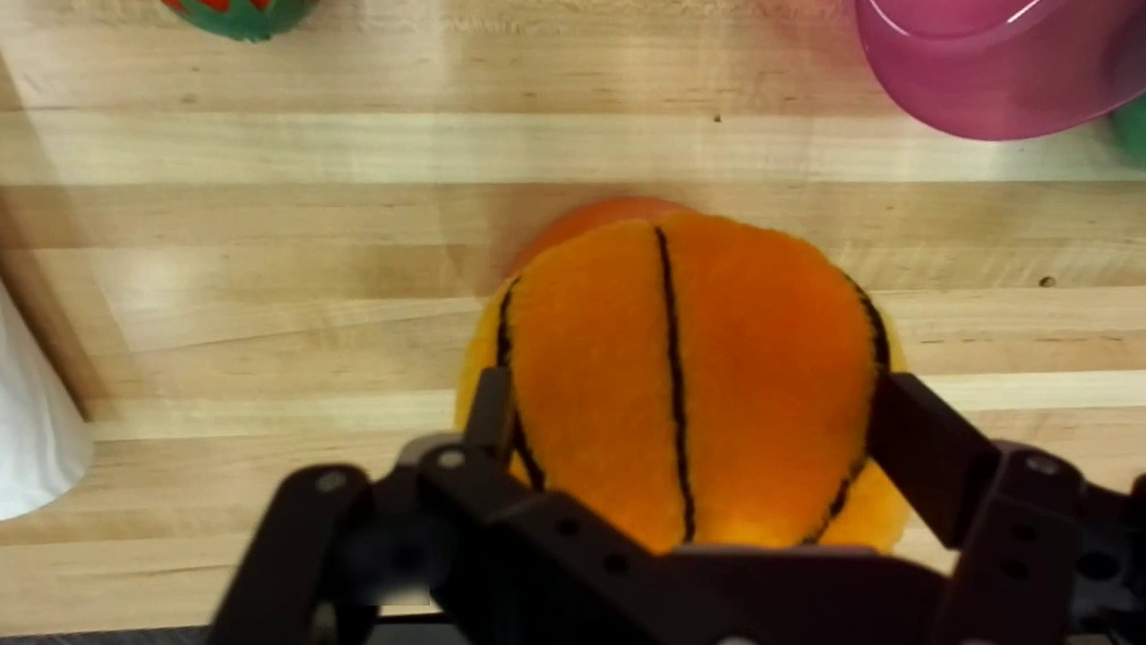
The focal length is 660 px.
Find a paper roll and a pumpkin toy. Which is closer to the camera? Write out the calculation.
Paper roll: at (36, 431), depth ≈ 26.7 cm
Pumpkin toy: at (761, 377), depth ≈ 15.3 cm
Depths: 15.3 < 26.7
Closer to the camera: pumpkin toy
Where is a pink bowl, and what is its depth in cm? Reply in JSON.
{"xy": [995, 71], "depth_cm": 21.7}
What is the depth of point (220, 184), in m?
0.24
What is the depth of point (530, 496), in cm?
9.8
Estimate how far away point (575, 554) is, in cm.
8.4
